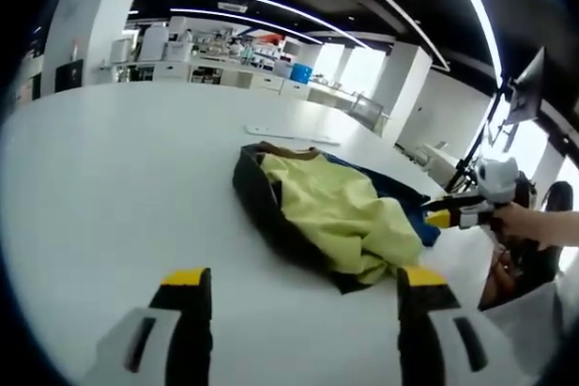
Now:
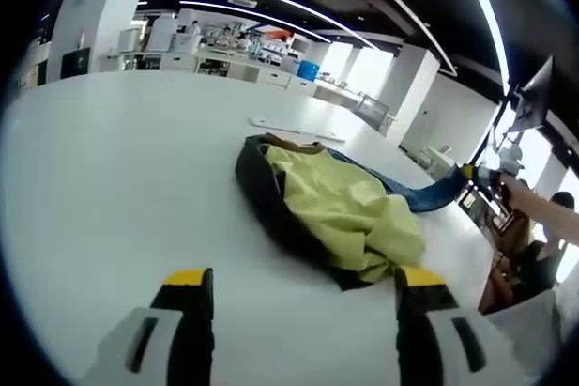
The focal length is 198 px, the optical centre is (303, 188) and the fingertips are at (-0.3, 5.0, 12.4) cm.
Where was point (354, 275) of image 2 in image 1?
[353, 278]
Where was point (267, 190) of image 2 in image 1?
[264, 199]
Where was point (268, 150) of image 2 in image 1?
[264, 159]
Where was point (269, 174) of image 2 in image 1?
[265, 183]
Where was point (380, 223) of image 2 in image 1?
[376, 225]
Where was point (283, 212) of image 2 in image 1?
[281, 221]
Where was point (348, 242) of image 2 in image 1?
[345, 247]
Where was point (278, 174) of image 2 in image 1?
[274, 183]
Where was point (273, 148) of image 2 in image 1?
[268, 157]
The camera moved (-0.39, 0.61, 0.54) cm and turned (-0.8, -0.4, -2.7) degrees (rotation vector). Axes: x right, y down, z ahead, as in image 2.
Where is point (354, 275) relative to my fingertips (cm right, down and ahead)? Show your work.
In image 1: (353, 278)
Lens distortion: small
Corrected for the turn = (353, 278) rotated by (0.8, 0.4, 2.7) degrees = (350, 277)
Parallax in x = 350 - 354 = -4 px, too small to triangulate
Estimated depth ≈ 21.0 cm
Right of the camera ≈ 6.0 cm
Down from the camera ≈ 10.2 cm
Offset = (right, down, depth) - fingertips = (6.0, 10.2, 21.0) - (-0.3, 5.0, 12.4) = (6.3, 5.2, 8.6) cm
Between the fingers? no
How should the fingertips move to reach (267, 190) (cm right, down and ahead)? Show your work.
In image 1: (264, 199)
Lens distortion: small
Corrected for the turn = (264, 199) rotated by (0.8, 0.4, 2.7) degrees = (265, 194)
Parallax in y = 194 - 190 = 4 px, too small to triangulate
Estimated depth ≈ 21.5 cm
Right of the camera = (x - centre x) × depth / focal length = (267 - 303) × 21.5 / 198 = -3.9 cm
Down from the camera = (y - centre y) × depth / focal length = (190 - 188) × 21.5 / 198 = 0.2 cm
Offset = (right, down, depth) - fingertips = (-3.9, 0.2, 21.5) - (-0.3, 5.0, 12.4) = (-3.6, -4.8, 9.1) cm
Between the fingers? no
